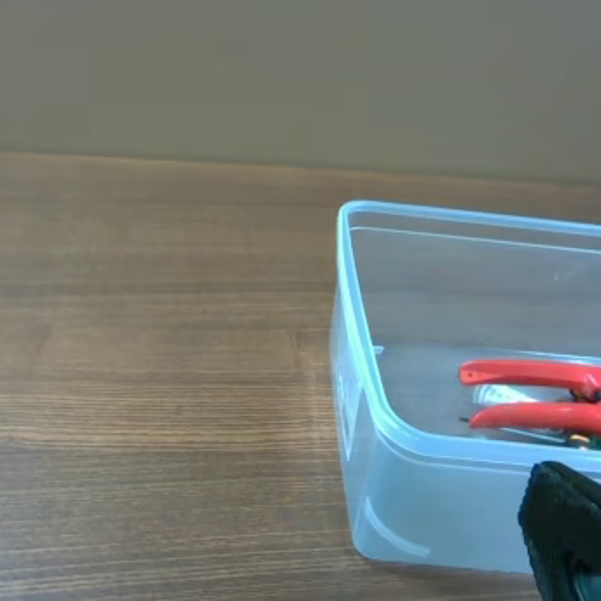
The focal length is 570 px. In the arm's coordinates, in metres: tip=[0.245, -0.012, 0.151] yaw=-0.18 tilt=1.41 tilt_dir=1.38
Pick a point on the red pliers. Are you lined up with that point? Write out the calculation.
Red pliers: at (545, 400)
Spot straight below the gripper: below the picture
Gap right in the picture ≈ 0.190 m
Gap up in the picture ≈ 0.183 m
Picture right, in the arm's axes = (cos(yaw), sin(yaw)) = (cos(-0.18), sin(-0.18)) = (0.984, -0.179)
Picture up, in the arm's axes = (-sin(yaw), cos(yaw)) = (0.179, 0.984)
Move = gap right × picture right + gap up × picture up = 0.190 × (0.984, -0.179) + 0.183 × (0.179, 0.984) = (0.220, 0.146) m
New position = tip + move = (0.245, -0.012) + (0.220, 0.146) = (0.465, 0.134) m
Distance to move = √(0.220² + 0.146²) = 0.264 m
Lined up (within 0.02 m)? 0.264 ≥ 0.02, so no
